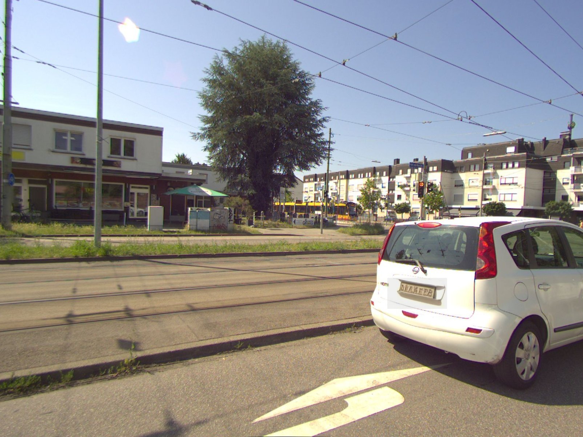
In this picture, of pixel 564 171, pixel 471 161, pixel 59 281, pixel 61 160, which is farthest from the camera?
pixel 471 161

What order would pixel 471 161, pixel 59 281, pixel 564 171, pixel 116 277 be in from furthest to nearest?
pixel 471 161, pixel 564 171, pixel 116 277, pixel 59 281

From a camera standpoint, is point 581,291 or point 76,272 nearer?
point 581,291

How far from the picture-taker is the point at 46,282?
21.4 feet

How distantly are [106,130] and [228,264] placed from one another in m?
20.2

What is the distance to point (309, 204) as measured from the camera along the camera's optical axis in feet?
234

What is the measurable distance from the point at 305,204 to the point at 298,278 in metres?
65.1

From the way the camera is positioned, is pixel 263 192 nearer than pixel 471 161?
Yes

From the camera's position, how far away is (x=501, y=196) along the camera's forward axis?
6499 cm

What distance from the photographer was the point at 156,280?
7.05 m

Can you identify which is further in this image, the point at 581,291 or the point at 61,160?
the point at 61,160

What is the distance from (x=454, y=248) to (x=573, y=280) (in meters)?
1.27

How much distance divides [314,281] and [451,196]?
241ft

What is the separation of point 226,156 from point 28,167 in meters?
16.9

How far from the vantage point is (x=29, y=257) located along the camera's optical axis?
8.57m

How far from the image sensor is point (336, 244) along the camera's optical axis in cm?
1365

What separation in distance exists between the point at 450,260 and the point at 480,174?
65.8 metres

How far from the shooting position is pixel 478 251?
329cm

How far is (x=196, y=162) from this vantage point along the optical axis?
57936mm

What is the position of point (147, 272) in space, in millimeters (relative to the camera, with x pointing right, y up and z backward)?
(-3203, -1149, -7890)

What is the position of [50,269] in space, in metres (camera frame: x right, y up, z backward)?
(-5.27, -1.06, -7.78)

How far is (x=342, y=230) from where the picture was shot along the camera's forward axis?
28.4m

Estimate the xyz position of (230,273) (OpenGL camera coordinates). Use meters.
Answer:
(-1.38, -1.20, -8.10)
